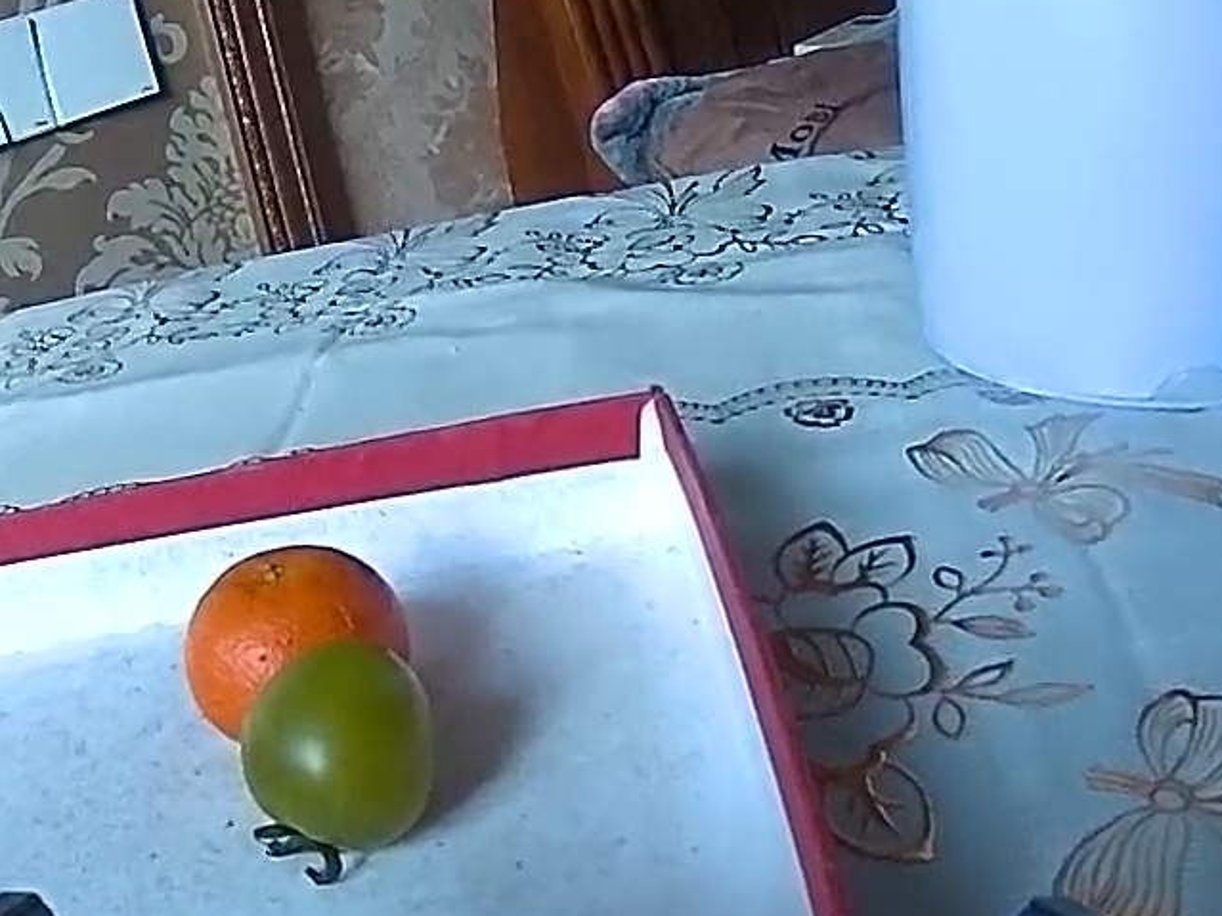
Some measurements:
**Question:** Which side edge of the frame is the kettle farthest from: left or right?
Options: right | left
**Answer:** left

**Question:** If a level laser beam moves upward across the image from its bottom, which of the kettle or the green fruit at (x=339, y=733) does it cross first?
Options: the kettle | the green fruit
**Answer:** the green fruit

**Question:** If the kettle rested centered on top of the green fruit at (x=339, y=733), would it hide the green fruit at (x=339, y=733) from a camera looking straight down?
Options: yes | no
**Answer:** yes

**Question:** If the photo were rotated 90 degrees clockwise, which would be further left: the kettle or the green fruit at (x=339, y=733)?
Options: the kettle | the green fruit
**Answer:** the green fruit

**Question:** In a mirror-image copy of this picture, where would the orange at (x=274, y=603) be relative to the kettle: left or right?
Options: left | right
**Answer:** right

